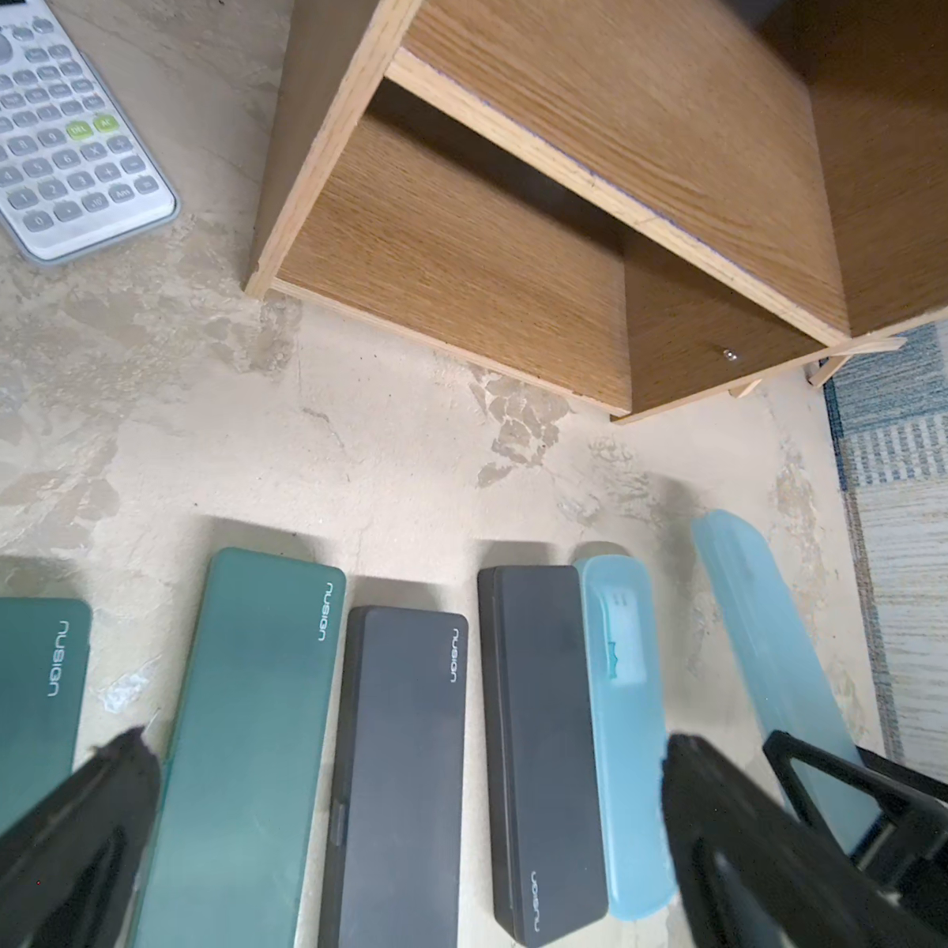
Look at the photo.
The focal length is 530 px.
in-plane offset from the gripper axis to the white calculator at (24,122):
187 mm to the left, 109 mm up
